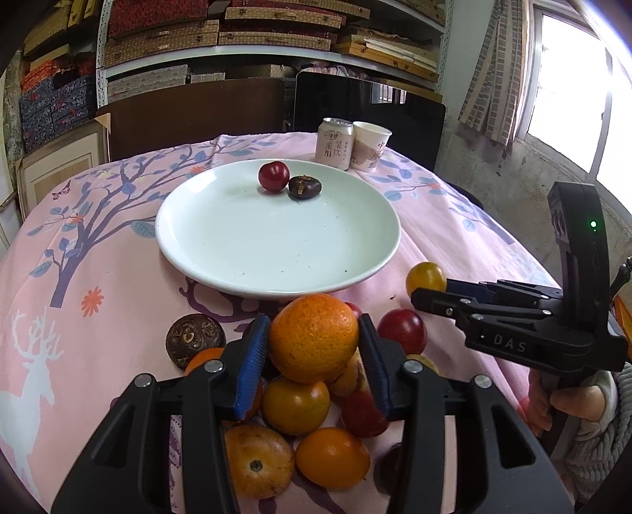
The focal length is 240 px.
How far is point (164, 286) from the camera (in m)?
0.19
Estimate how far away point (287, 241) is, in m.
0.24
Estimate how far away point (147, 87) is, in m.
0.68
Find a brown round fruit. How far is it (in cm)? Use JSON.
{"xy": [195, 339], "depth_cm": 13.6}
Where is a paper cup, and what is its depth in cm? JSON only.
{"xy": [370, 146], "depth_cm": 38.9}
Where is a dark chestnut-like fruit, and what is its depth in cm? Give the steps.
Pixel: (304, 186)
Endpoints: (288, 187), (321, 187)
Apparent size = 321 - 288 = 33 px
Actual size ~ 4.4 cm
Distance = focal length * actual size / apparent size = 240 * 4.4 / 33 = 32.0 cm
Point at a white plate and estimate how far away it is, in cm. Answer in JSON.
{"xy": [236, 245], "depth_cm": 22.8}
